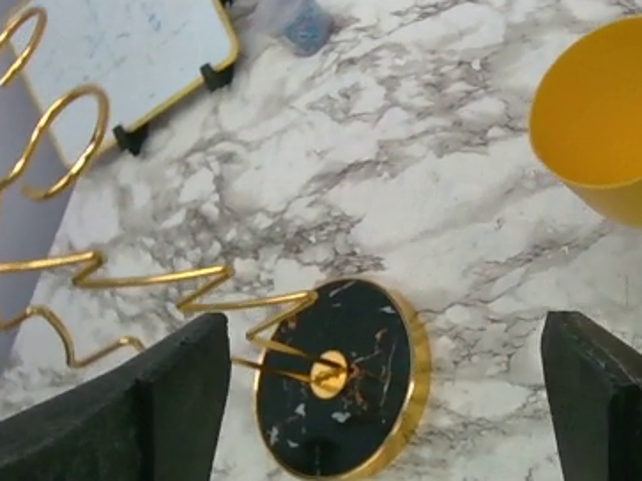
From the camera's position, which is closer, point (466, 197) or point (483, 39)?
point (466, 197)

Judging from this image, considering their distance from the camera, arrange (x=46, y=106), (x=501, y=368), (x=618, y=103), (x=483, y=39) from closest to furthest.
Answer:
(x=618, y=103), (x=501, y=368), (x=483, y=39), (x=46, y=106)

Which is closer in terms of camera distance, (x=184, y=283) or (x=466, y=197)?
(x=466, y=197)

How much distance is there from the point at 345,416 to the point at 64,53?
0.612m

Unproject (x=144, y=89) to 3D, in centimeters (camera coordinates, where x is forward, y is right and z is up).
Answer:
(83.4, -20.0, 17.4)

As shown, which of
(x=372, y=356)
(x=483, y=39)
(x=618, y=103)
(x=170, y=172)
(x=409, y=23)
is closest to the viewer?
(x=618, y=103)

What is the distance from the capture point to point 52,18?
88.4 cm

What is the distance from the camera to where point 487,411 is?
45.0 cm

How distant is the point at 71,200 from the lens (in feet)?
3.099

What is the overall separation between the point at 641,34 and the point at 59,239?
79.9 centimetres

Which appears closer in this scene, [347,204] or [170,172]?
[347,204]

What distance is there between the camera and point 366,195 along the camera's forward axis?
596 mm

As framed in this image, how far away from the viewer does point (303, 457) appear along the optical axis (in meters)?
0.514

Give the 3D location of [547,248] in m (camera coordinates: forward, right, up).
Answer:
(0.462, 0.155, -0.006)

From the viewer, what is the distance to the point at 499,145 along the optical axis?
52.0cm

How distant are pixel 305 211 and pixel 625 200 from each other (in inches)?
15.29

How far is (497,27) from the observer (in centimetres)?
56.5

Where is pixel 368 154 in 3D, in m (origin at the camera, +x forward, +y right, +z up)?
(0.612, 0.043, 0.075)

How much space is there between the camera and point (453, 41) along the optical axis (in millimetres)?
594

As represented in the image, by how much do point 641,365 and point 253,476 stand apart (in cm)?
50.3

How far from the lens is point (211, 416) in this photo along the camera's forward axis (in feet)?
0.452

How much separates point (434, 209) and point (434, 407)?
0.154 metres

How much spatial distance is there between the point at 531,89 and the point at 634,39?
0.229m
